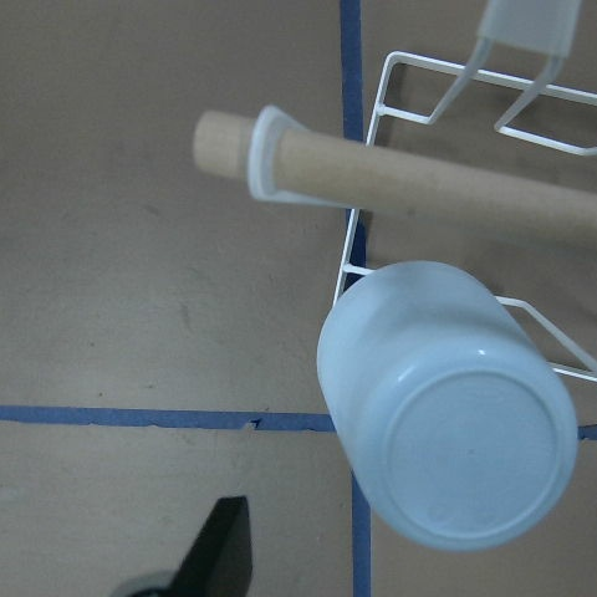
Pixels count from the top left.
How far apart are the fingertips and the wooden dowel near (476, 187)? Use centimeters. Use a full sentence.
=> The wooden dowel near (476, 187) lies roughly 9.3 centimeters from the fingertips.
